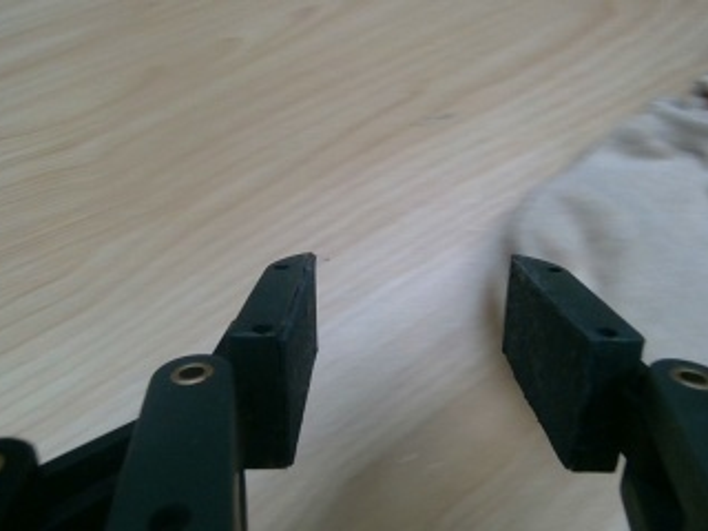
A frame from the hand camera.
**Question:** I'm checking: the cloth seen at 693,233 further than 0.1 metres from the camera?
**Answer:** Yes.

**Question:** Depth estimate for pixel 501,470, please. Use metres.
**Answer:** 0.134 metres.

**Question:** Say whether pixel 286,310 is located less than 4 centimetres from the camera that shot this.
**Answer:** No.

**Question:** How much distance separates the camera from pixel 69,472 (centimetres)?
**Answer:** 6.2 centimetres.

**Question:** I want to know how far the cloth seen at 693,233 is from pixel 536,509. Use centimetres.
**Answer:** 11.8 centimetres.

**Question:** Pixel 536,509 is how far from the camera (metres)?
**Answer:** 0.128 metres.

